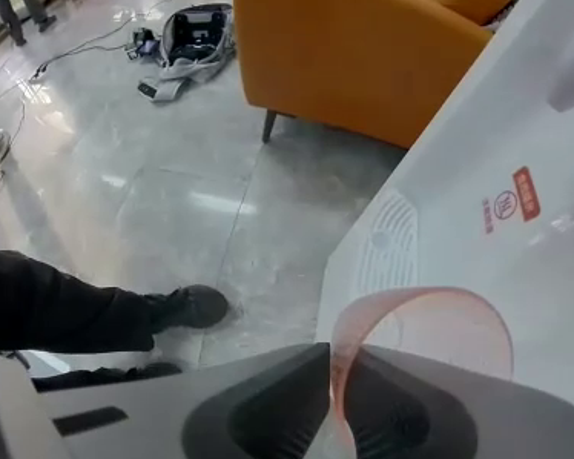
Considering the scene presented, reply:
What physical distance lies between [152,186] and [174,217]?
0.144 metres

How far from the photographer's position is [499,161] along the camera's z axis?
10.6 centimetres

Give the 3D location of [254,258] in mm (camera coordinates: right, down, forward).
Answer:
(-96, 84, 676)

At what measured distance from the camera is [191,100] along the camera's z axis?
86.3 centimetres

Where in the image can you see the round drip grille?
(389,232)

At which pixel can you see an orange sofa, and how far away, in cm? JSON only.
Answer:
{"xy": [344, 39], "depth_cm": 39.8}

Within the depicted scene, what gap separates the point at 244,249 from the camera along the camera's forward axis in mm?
685

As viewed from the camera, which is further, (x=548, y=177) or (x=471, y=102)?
(x=471, y=102)

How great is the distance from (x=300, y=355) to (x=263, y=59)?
62.7 centimetres

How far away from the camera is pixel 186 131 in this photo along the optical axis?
2.666ft

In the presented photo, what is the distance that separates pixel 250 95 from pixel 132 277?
62.3 cm

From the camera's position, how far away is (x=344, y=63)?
452mm

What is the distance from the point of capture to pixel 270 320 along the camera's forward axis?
0.622 m

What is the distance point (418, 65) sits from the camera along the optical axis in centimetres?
38.9

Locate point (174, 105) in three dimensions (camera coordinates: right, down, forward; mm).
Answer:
(-467, -487, 852)

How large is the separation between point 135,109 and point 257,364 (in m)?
1.114

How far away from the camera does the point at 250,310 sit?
0.629m

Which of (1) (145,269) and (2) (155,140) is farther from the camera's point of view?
(2) (155,140)

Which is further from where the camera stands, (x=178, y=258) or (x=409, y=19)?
(x=178, y=258)

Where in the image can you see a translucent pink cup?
[442, 318]
